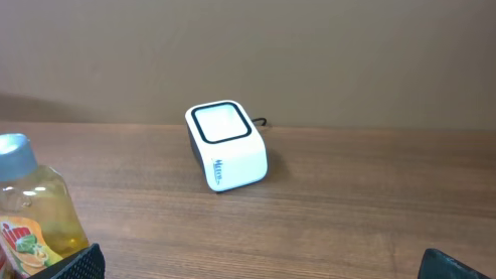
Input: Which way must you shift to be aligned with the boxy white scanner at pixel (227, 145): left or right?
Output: left
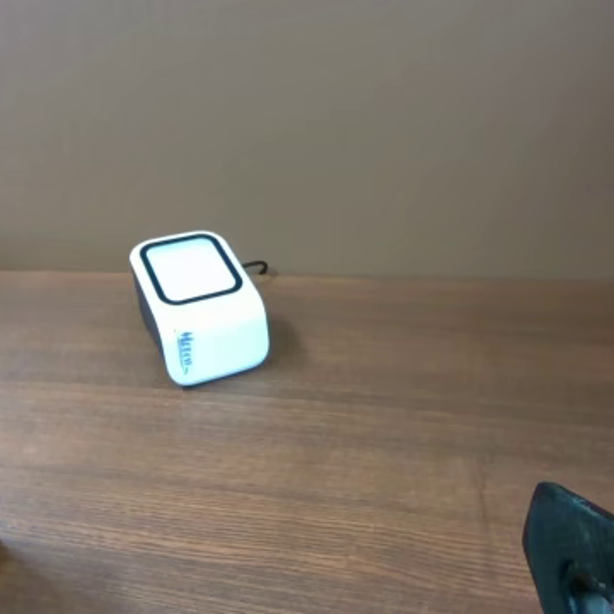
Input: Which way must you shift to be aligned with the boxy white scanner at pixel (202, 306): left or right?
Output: left
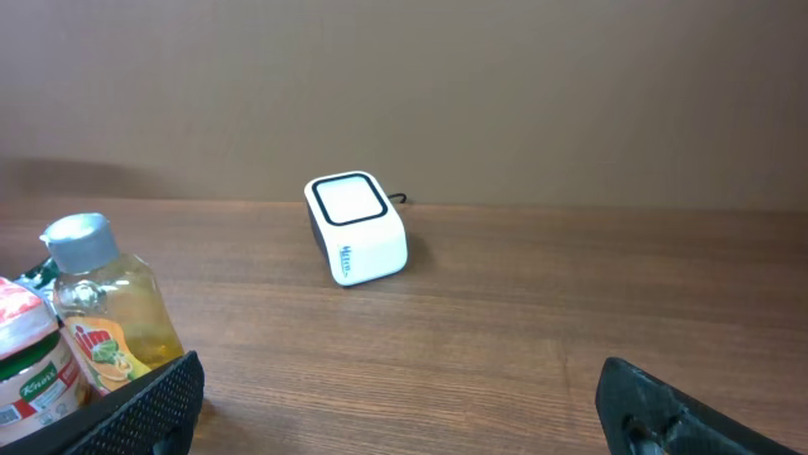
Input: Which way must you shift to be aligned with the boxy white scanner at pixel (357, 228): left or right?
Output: left
